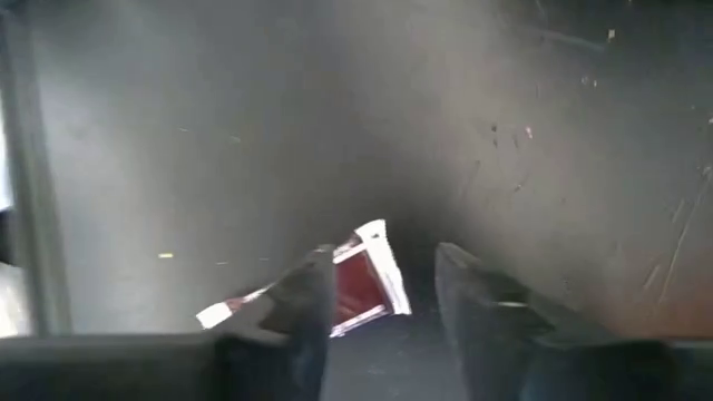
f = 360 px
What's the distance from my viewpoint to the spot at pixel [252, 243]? about 141 mm
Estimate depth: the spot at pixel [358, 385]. about 131 mm
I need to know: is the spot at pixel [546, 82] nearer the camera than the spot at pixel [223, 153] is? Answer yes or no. yes
